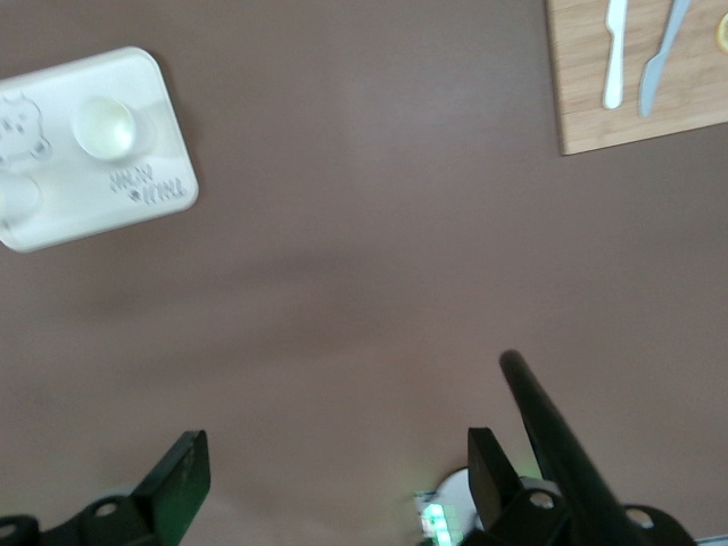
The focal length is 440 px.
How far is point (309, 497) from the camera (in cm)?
76.0
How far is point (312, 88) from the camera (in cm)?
60.6
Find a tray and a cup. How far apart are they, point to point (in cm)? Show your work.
Tray: at (125, 193), depth ≈ 63.8 cm
Cup: at (105, 125), depth ≈ 60.9 cm
Difference across the image ≈ 9.1 cm
Depth difference = 63.8 − 60.9 = 2.9 cm
Total distance = √(difference across the image² + depth difference²) = √(9.1² + 2.9²) = 9.6 cm
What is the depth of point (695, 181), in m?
0.634
